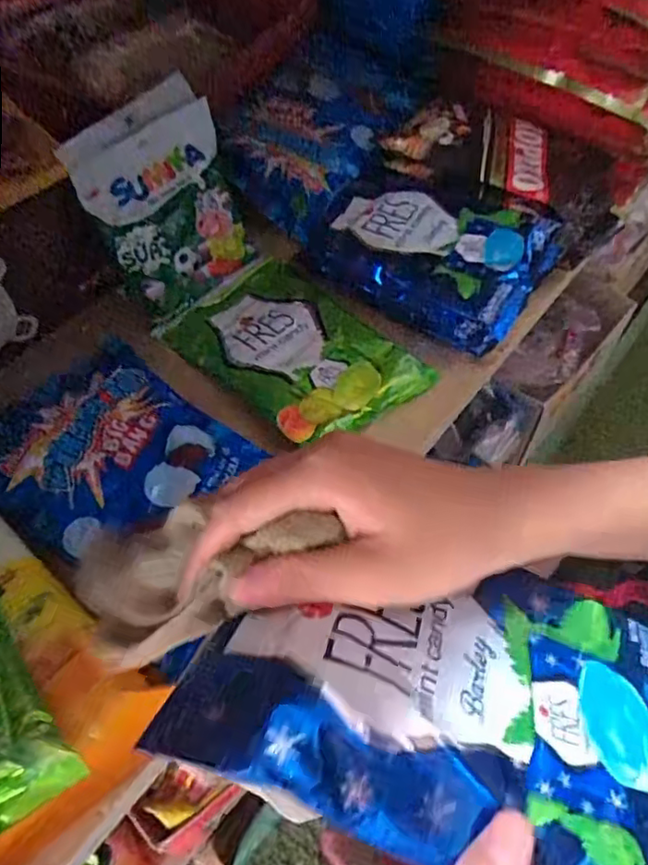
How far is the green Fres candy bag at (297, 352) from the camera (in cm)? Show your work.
Endpoints: (161, 334), (436, 379)
Physical size: about 24.1 cm
Apparent size = sqrt((436 - 161)^2 + (379 - 334)^2) = 279 px
Focal length: about 620 px
Distance = focal length * physical size / apparent size = 620 * 24.1 / 279 = 53.6 cm
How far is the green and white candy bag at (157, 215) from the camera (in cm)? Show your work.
Endpoints: (119, 109), (221, 286)
Physical size: about 17.7 cm
Apparent size = sqrt((221 - 119)^2 + (286 - 109)^2) = 204 px
Distance = focal length * physical size / apparent size = 620 * 17.7 / 204 = 53.8 cm
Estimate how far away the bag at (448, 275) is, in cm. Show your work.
Endpoints: (333, 198), (530, 296)
Physical size: about 19.7 cm
Apparent size = sqrt((530 - 333)^2 + (296 - 198)^2) = 220 px
Distance = focal length * physical size / apparent size = 620 * 19.7 / 220 = 55.5 cm
